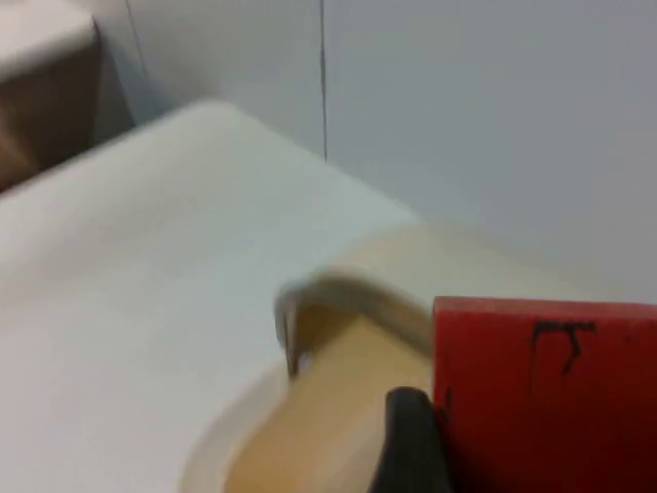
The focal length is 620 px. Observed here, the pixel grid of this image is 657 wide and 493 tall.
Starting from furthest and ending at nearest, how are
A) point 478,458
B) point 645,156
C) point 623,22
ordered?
point 645,156
point 623,22
point 478,458

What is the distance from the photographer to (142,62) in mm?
958

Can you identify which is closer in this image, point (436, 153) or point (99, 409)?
point (99, 409)

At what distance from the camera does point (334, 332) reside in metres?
0.400

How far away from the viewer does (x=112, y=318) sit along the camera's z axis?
58.8cm

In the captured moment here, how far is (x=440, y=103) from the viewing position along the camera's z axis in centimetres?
56.2

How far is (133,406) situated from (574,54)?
434 millimetres

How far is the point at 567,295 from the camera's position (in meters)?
0.579

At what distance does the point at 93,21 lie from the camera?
3.306 ft

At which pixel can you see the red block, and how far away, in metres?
[543,396], 0.099 metres

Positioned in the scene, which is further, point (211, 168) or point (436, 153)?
point (211, 168)

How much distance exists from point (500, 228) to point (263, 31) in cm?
33.9

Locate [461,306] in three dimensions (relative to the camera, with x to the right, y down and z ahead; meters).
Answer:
(0.023, 0.007, 0.106)

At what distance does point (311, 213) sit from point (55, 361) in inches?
11.66

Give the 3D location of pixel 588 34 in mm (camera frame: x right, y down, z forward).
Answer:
(179, -158, 432)

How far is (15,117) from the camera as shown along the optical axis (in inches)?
39.39

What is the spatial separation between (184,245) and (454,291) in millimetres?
281

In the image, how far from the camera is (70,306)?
0.599 metres
